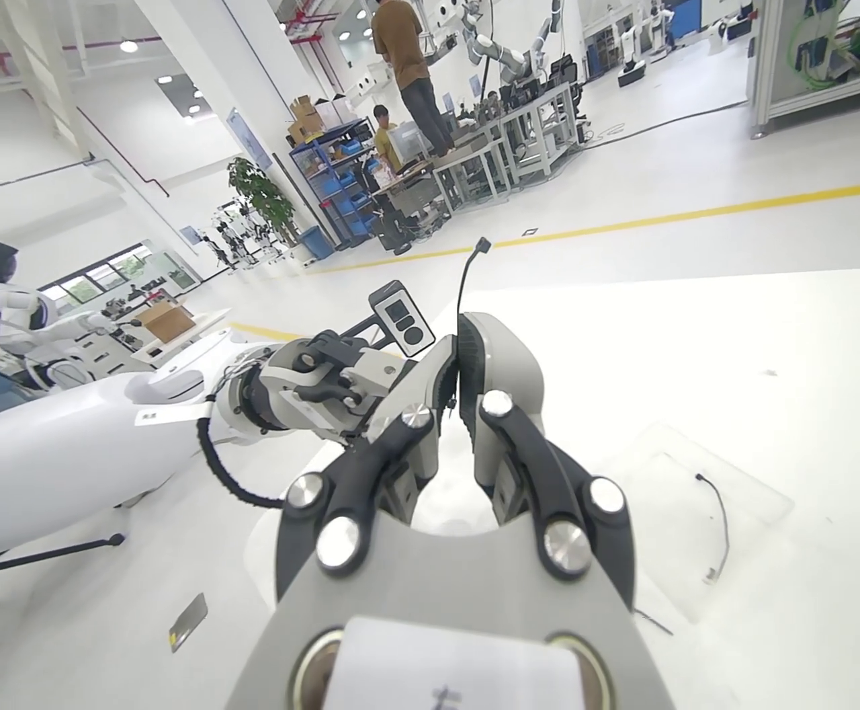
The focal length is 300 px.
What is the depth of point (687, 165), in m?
2.316
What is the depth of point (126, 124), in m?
4.863
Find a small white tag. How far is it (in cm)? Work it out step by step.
Location: (390, 664)
Endpoints: (335, 663), (578, 663)
Apparent size = 578 - 335 = 243 px
Actual size ≈ 3.6 cm
Distance = focal length × actual size / apparent size = 300 × 3.6 / 243 = 4.4 cm
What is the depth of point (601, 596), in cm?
5.2
